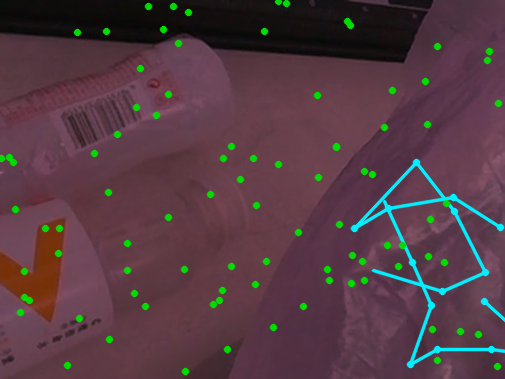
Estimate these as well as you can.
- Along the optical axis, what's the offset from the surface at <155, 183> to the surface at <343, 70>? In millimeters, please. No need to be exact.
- 120 mm.
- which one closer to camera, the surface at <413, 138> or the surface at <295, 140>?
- The surface at <413, 138>.
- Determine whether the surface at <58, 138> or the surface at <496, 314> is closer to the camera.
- The surface at <496, 314>.
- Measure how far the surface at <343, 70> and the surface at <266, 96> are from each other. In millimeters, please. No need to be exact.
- 66 mm.
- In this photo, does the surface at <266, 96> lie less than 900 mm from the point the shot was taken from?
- Yes.
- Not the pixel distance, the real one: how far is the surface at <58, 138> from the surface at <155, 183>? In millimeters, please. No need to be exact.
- 52 mm.
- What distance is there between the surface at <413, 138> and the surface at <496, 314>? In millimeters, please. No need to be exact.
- 31 mm.
